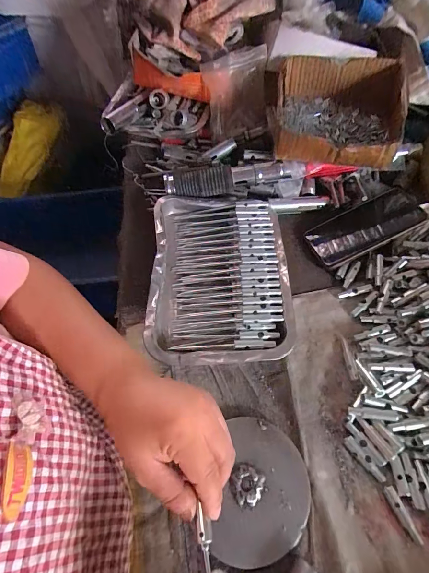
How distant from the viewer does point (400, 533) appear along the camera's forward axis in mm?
322

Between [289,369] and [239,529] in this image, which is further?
[289,369]

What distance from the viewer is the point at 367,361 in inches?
15.74

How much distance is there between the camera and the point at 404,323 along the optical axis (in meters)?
0.408

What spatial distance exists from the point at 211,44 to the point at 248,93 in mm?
92

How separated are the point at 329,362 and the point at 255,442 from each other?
0.136 meters

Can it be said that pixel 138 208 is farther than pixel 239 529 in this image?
Yes

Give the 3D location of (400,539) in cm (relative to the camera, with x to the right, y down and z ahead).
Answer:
(18.6, 25.1, 32.0)

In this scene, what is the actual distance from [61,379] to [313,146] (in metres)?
0.419

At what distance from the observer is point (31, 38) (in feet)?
3.034

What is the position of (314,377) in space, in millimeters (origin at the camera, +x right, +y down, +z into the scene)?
(124, 113, 396)

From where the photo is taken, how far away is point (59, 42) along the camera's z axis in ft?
3.012

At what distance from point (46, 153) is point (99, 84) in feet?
0.852

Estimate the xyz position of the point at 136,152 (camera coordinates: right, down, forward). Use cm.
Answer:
(-13.9, -23.9, 57.6)

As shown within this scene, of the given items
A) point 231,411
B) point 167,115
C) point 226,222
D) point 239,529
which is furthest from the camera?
point 167,115

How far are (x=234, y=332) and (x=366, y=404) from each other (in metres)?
0.171

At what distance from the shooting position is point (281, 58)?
0.511 metres

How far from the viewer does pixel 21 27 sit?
35.68 inches

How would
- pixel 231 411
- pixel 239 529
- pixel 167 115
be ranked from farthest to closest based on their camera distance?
1. pixel 167 115
2. pixel 231 411
3. pixel 239 529

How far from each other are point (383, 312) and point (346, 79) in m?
0.370

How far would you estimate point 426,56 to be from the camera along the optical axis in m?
0.466

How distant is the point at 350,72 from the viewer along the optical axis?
19.55 inches
